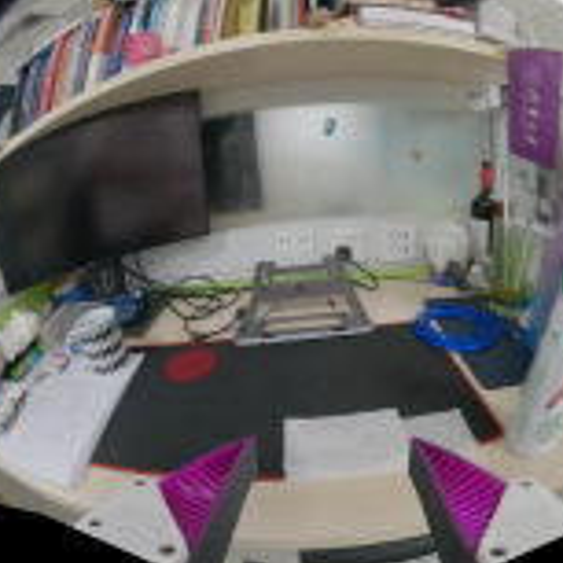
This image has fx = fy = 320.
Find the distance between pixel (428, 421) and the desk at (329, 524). The distance is about 17.4 centimeters.
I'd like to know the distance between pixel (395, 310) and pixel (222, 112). About 55.8 centimeters, straight-line.
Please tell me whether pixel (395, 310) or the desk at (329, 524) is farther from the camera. It's pixel (395, 310).
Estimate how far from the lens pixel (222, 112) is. Its depth is about 63.0 centimeters.
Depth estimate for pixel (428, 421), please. Roughly 32.2 centimeters.
